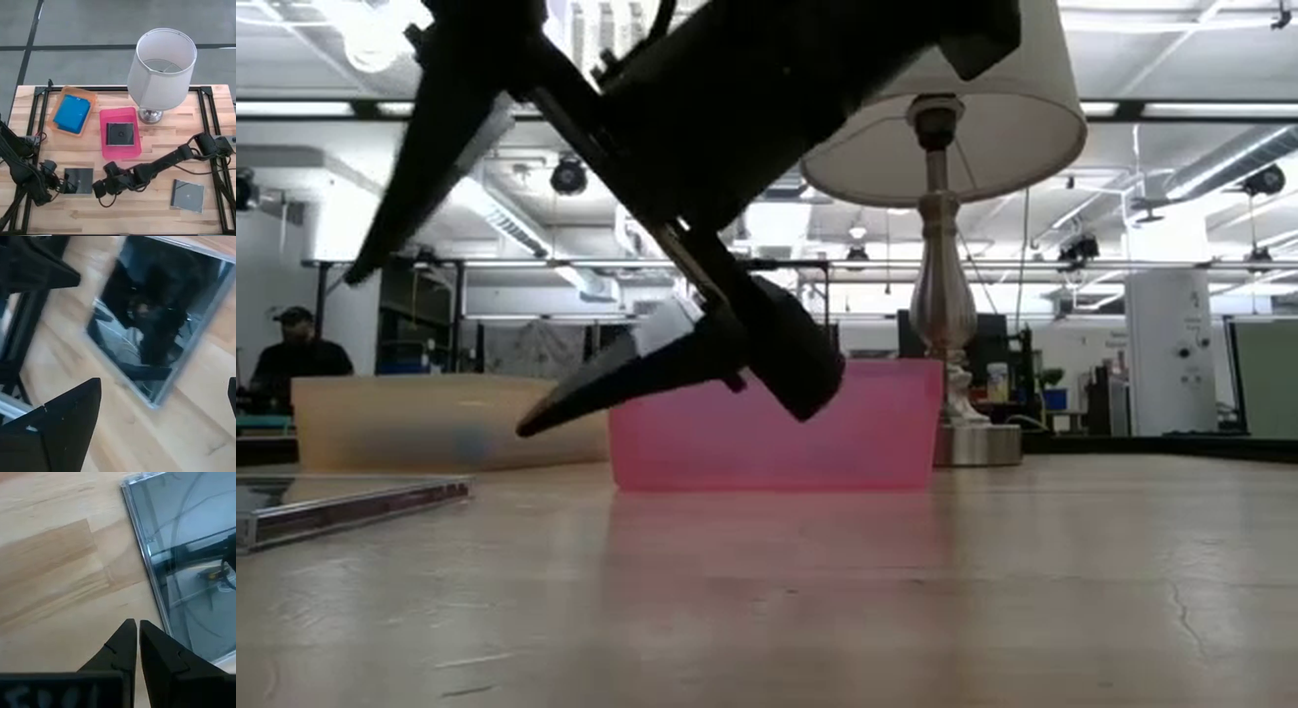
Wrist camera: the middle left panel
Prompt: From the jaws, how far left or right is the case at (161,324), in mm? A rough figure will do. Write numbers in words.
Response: one millimetre to the left

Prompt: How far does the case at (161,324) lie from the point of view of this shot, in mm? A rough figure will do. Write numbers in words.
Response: one hundred eighty-five millimetres

